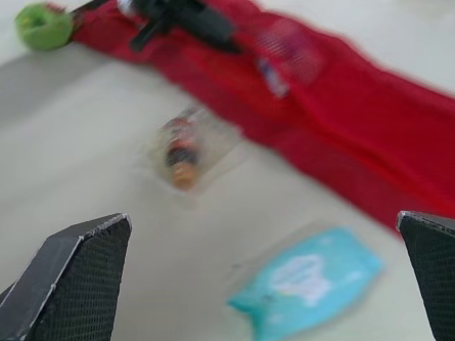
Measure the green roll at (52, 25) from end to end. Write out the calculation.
True span ~ 5.8 cm
Endpoints: (16, 28), (74, 24)
Apparent span = sqrt((74 - 16)**2 + (28 - 24)**2) = 58 px
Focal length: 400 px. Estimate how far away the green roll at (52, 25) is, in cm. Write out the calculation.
Distance from the camera = focal length * true span / apparent span = 400 * 5.8 / 58 = 40.0 cm
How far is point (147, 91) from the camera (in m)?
0.379
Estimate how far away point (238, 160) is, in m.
0.333
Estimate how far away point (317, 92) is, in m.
0.368
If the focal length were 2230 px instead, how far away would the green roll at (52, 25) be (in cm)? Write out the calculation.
Distance from the camera = focal length * true span / apparent span = 2230 * 5.8 / 58 = 223.0 cm
